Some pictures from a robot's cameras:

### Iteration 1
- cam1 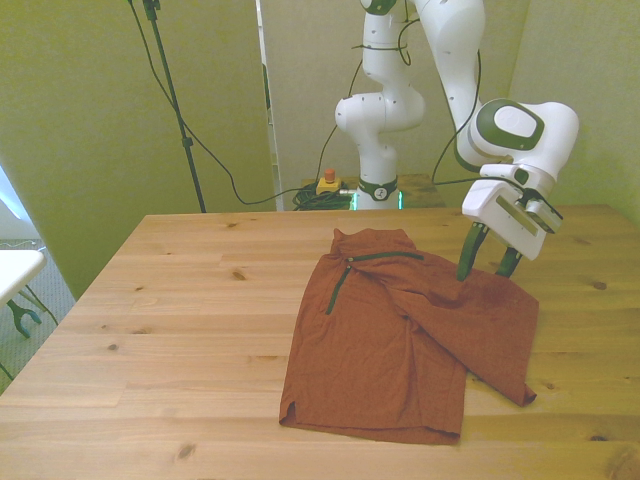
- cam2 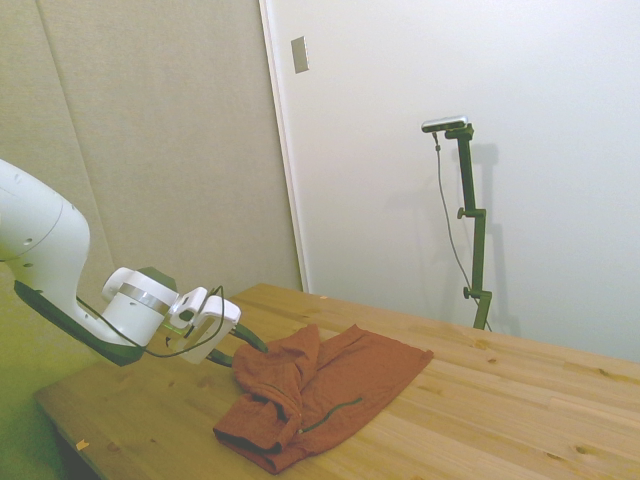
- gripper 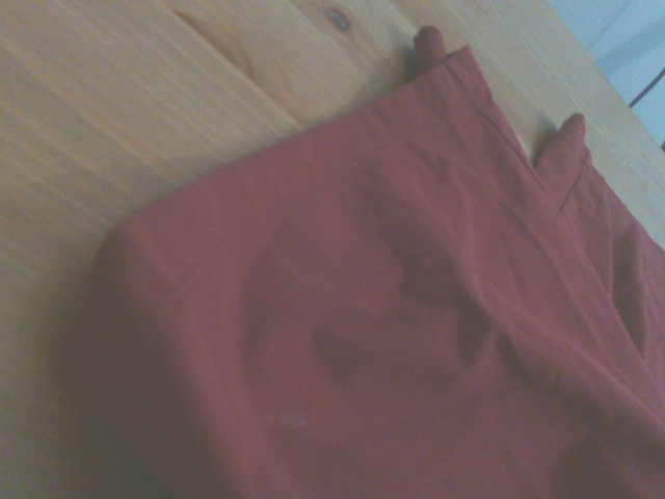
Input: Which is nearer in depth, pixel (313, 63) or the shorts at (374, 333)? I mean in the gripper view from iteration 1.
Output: shorts at (374, 333)

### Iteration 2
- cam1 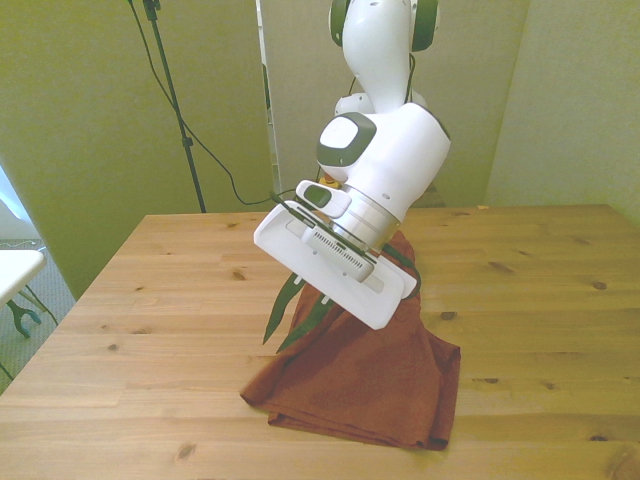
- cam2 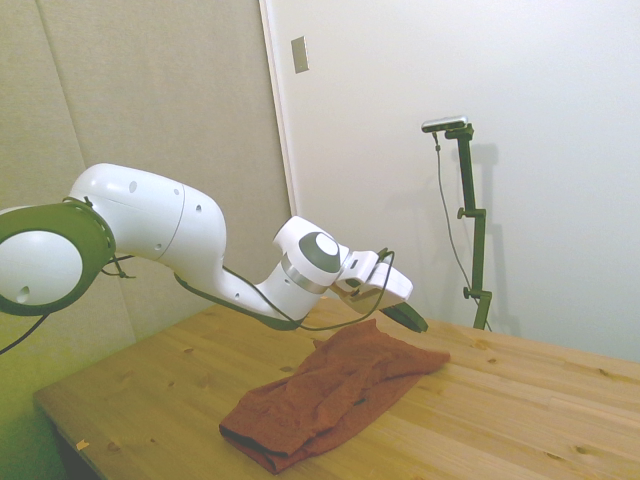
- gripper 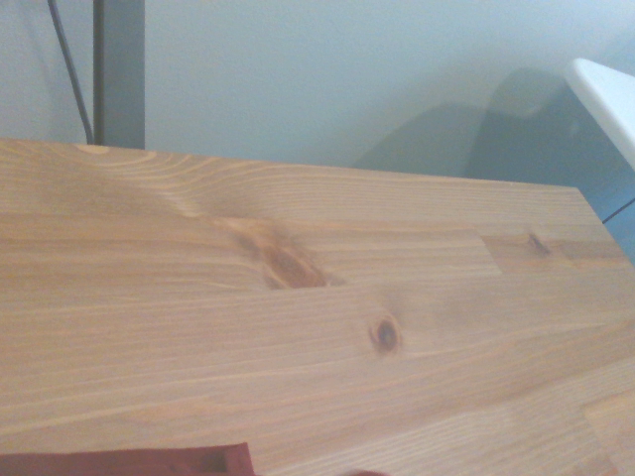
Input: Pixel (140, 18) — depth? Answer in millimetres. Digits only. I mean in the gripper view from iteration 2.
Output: 415
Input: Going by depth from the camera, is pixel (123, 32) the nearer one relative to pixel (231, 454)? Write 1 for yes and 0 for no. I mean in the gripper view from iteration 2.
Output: 0
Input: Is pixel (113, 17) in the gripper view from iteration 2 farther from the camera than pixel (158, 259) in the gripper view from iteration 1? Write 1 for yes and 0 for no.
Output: 1
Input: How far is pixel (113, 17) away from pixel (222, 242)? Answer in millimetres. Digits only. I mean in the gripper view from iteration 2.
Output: 195
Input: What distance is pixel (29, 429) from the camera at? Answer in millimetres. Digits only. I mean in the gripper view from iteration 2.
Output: 209
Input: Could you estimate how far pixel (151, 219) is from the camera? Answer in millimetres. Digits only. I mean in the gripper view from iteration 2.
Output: 294
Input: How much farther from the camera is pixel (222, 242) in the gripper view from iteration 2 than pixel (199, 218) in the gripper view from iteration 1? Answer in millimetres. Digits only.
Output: 141
